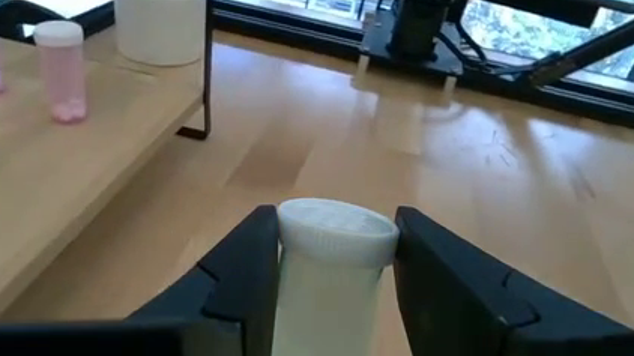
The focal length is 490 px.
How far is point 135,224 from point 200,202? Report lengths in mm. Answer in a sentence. Point 135,224 and point 200,202 sit about 48 mm from each other.
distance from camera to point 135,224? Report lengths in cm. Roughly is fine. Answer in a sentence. Relative to the camera, point 135,224 sits at a depth of 31 cm.
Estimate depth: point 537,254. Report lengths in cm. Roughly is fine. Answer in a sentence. Point 537,254 appears at a camera distance of 36 cm.
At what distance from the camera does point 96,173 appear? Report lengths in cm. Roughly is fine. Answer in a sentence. Seen from the camera, point 96,173 lies at a depth of 28 cm.
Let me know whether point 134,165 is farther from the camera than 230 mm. yes
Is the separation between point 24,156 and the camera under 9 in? no
